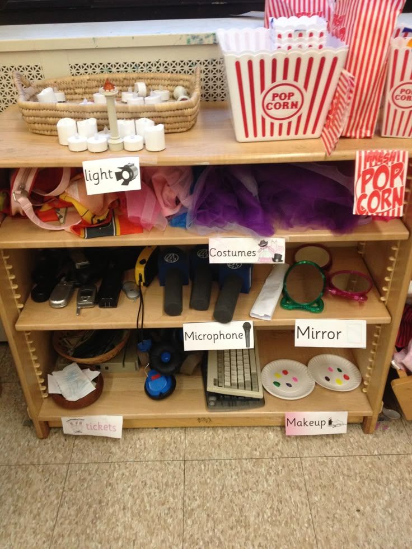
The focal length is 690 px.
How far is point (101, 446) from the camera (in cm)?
189.6
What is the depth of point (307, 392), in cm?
192.0
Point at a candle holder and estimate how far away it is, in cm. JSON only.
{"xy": [112, 116], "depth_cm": 147.5}
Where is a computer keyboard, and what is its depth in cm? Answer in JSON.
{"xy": [234, 372], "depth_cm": 193.2}
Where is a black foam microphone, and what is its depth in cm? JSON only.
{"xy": [173, 278], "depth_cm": 176.4}
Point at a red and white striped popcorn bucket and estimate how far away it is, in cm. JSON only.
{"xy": [281, 89], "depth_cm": 145.7}
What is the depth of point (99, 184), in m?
1.474
